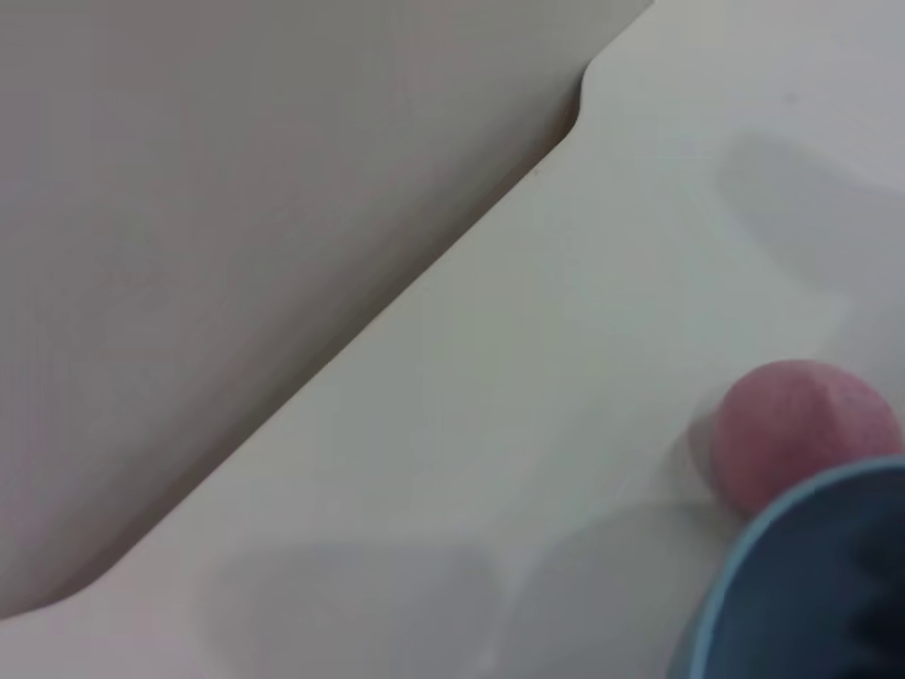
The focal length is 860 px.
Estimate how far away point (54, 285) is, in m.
0.274
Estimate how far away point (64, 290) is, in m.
0.278
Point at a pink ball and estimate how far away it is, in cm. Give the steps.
Location: (799, 433)
Endpoints: (696, 466), (876, 390)
Apparent span = √((876 − 696)² + (466 − 390)²) = 195 px
Physical span ≈ 6.8 cm
Distance = focal length × physical span / apparent span = 860 × 6.8 / 195 = 30.0 cm
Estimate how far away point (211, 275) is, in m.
0.327
